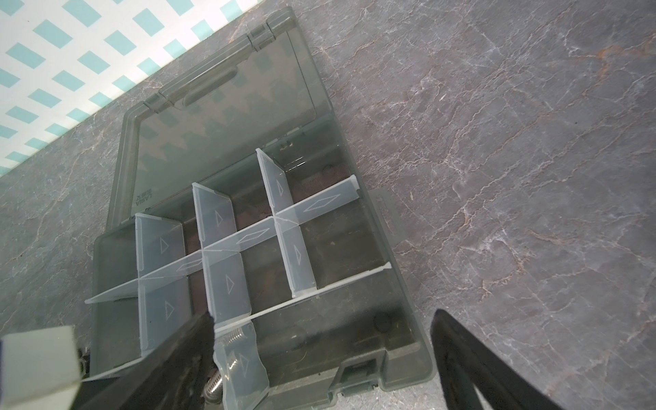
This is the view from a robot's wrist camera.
The dark grey organizer box at [369, 311] and point [287, 216] sit about 10.6 centimetres from each other.
From where the picture was taken, the dark grey organizer box at [369, 311] is about 20.1 centimetres away.
The camera sees point [146, 292] at a depth of 21.4 centimetres.
For point [158, 64] versus point [300, 124], the deeper object is point [158, 64].
The picture puts point [99, 231] at a depth of 33.3 centimetres.
The straight-line distance between point [99, 231] and point [158, 64] is 28.6 centimetres.
As the crow flies, point [69, 94] to point [190, 394] is 58.1 centimetres.
